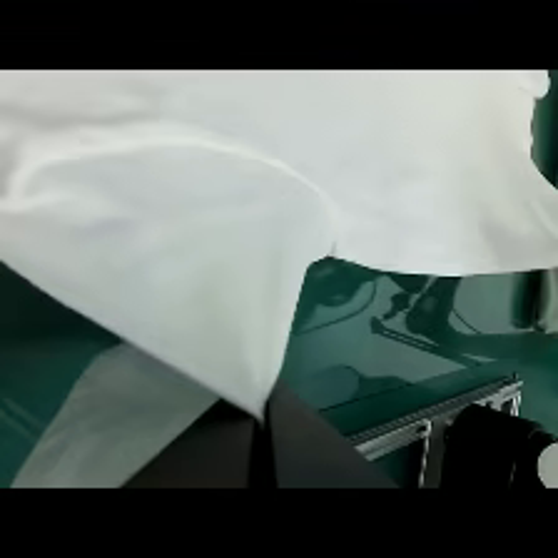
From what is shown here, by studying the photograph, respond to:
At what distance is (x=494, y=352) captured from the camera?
72.5 centimetres

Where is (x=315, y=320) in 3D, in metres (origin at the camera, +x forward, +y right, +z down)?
(0.454, 0.042, 0.024)

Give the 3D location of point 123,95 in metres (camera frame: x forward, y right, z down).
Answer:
(0.304, -0.070, -0.098)

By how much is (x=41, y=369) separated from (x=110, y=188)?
9.8 cm

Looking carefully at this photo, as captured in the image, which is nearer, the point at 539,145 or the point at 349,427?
the point at 349,427

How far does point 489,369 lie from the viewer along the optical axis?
28.51 inches

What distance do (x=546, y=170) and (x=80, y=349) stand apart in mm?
654

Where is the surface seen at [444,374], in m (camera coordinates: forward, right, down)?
(0.634, 0.196, 0.092)

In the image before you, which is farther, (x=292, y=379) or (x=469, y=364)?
(x=469, y=364)

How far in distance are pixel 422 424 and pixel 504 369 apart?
0.232 m

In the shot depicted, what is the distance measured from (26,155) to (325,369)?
0.934 feet

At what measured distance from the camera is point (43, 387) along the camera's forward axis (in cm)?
29.9

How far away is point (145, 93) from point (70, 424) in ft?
0.584

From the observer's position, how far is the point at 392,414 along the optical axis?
564mm

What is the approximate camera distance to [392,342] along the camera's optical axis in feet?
1.781

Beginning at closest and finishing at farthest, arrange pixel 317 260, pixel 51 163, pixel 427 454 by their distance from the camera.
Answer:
1. pixel 51 163
2. pixel 317 260
3. pixel 427 454

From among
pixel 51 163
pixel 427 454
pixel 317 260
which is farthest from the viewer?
pixel 427 454

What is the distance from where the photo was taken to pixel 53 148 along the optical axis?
0.283m

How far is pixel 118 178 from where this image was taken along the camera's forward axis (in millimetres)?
311

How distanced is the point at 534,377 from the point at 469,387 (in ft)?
0.734

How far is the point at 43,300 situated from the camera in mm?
291

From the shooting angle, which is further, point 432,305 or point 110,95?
point 432,305

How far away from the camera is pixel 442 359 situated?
62.3cm
